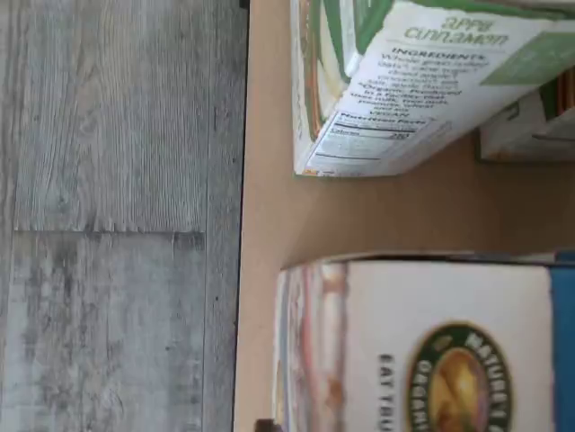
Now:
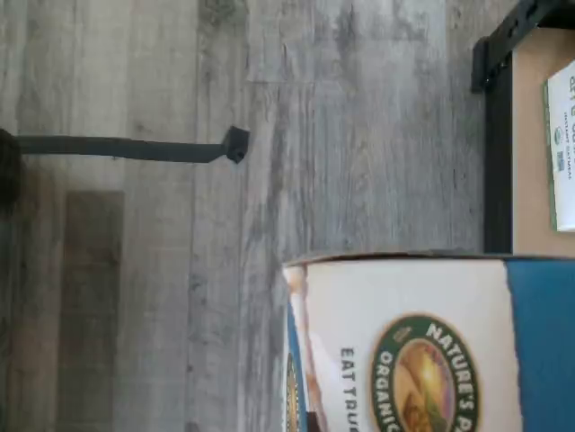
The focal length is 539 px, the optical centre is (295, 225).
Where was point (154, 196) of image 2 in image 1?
out of view
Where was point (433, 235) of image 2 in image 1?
[183, 192]
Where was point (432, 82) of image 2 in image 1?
out of view
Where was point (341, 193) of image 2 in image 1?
[59, 134]
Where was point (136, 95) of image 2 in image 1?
out of view
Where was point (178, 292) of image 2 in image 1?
out of view
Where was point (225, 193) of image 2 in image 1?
out of view
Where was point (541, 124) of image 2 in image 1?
[285, 30]
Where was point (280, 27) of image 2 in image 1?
out of view
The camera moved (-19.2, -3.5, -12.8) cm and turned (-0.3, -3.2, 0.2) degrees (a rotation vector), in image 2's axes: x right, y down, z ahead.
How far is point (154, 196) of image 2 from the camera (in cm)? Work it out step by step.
Match in image 1: out of view, so can't triangulate
Estimated depth ≈ 52.7 cm
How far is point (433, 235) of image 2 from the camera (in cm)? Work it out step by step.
Match in image 1: (183, 192)
Lens distortion: small
Without the rotation = (183, 192) rotated by (0.3, 3.2, -0.2) degrees = (214, 190)
Parallax in x = 214 - 433 = -219 px
Pixels from centre = 214 - 295 = -81 px
Depth = (focal length × move right - pixels from centre × move ahead) / parallax = (539 × (-19.2) - (-81) × (-12.8)) / (-219) = (-10348.8 - 1036.8) / (-219) = -11385.6 / (-219) = 52.0 cm
